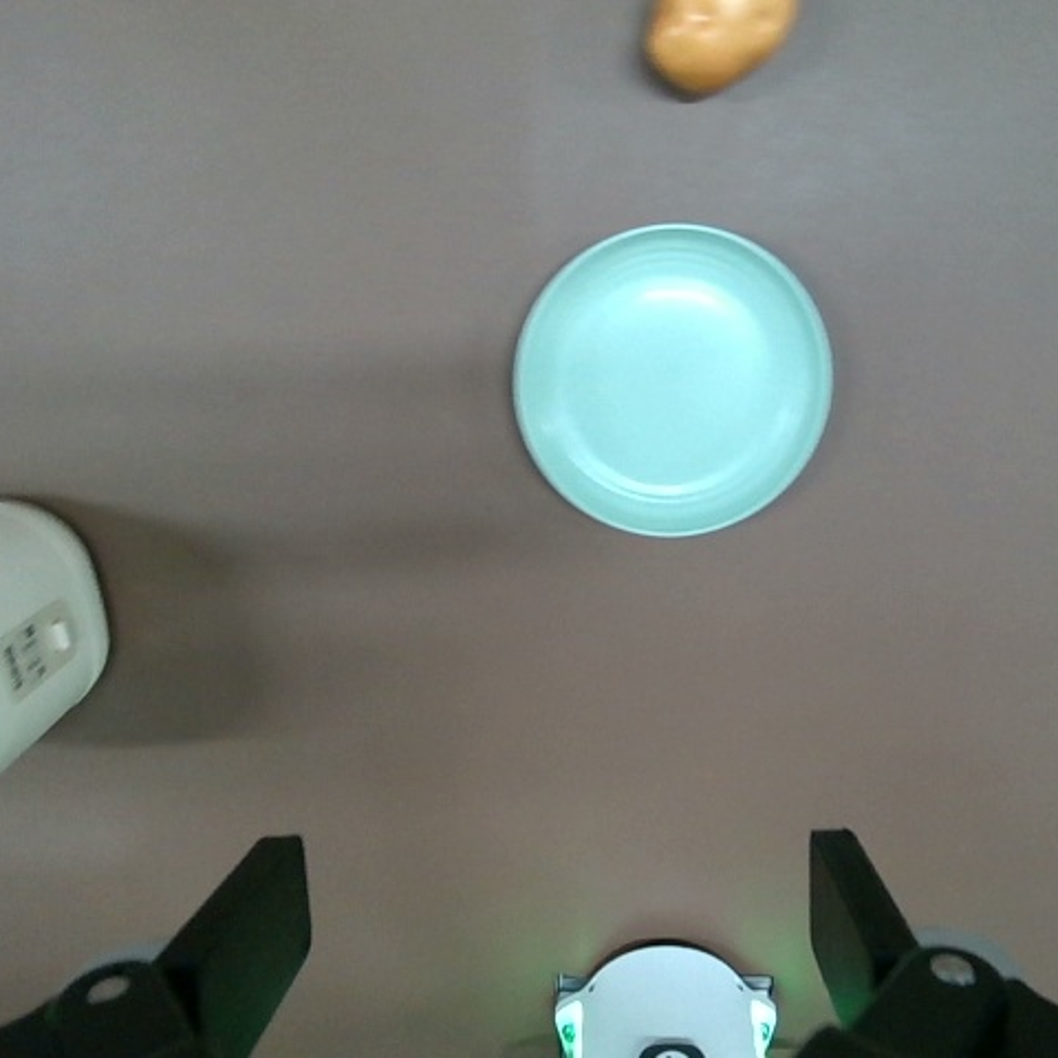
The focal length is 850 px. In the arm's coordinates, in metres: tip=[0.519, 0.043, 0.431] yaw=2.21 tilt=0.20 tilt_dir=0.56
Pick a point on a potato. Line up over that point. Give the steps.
Potato: pixel (706, 45)
Spot straight below the gripper: (616, 404)
Offset right in the picture ≈ 0.053 m
Offset up in the picture ≈ 0.202 m
Picture right, in the arm's axes = (cos(yaw), sin(yaw)) = (cos(2.21), sin(2.21)) = (-0.597, 0.803)
Picture up, in the arm's axes = (-sin(yaw), cos(yaw)) = (-0.803, -0.597)
Move = offset right × picture right + offset up × picture up = 0.053 × (-0.597, 0.803) + 0.202 × (-0.803, -0.597) = (-0.194, -0.078) m
New position = tip + move = (0.519, 0.043) + (-0.194, -0.078) = (0.325, -0.035) m
Length of the move = √((-0.194)² + (-0.078)²) = 0.209 m
Already lined up (within 0.02 m)? 0.209 ≥ 0.02, so no
